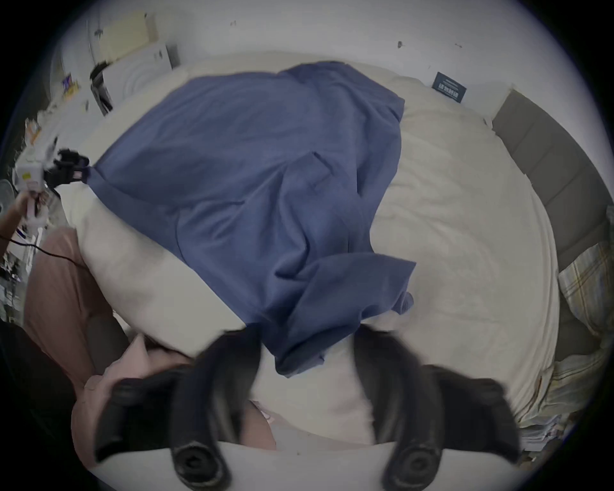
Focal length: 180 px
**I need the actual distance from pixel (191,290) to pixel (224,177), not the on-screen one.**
117mm

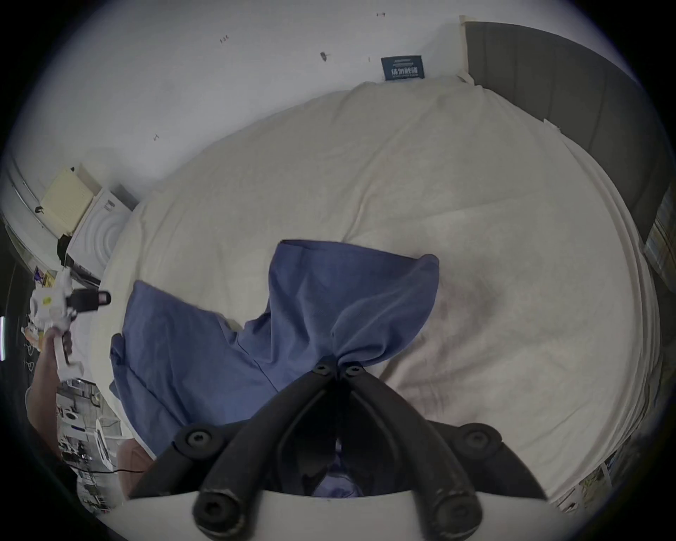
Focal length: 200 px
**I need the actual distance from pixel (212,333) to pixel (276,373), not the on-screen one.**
112mm

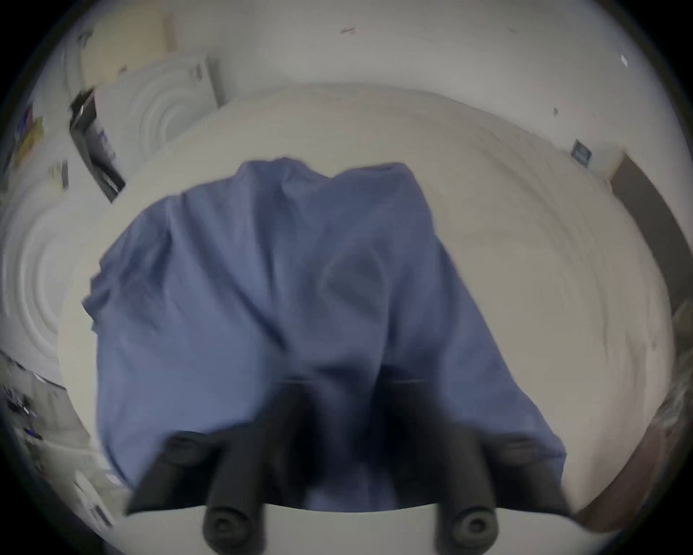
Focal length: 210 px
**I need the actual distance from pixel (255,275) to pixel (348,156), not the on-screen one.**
181mm

